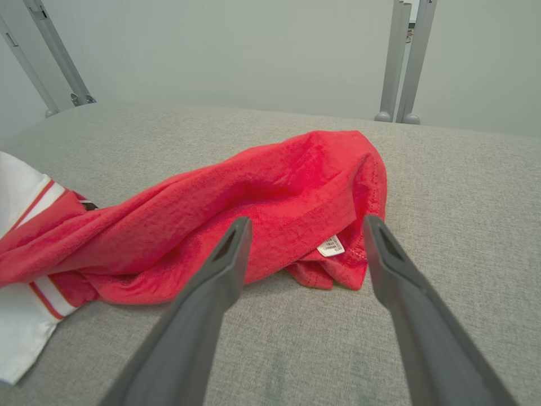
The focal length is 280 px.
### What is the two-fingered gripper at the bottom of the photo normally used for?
It is normally used for grasping and holding objects.

### Camera distance of the spot located at [330, 265], in centimeters?
18.5

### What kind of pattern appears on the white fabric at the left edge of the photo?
Stripes

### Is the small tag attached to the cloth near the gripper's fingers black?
No, the small tag near the gripper's fingers is white.

